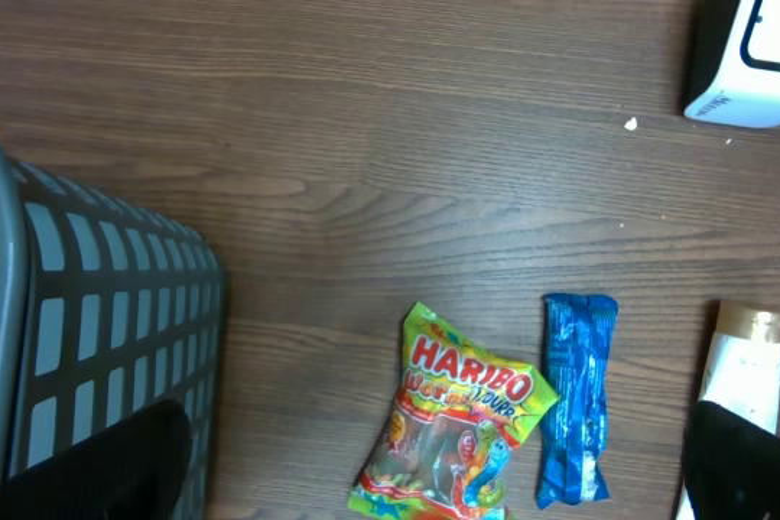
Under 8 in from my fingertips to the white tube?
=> no
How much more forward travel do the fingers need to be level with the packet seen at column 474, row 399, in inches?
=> I'd say 8.6 in.
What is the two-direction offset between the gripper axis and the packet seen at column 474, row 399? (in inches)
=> Move the gripper 1.4 in right and 7.6 in down.
